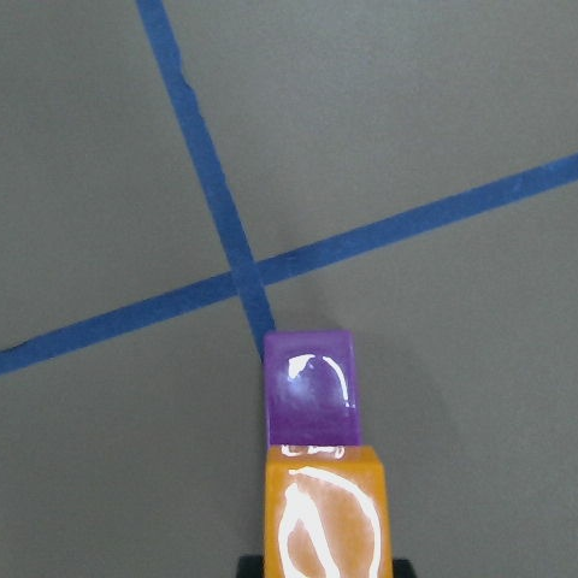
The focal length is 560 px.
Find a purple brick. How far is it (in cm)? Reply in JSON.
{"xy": [310, 388], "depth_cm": 18.9}
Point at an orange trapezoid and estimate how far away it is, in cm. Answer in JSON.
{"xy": [325, 512], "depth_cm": 14.3}
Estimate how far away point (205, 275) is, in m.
0.22
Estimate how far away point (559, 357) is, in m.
0.21
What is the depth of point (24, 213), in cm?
22.2
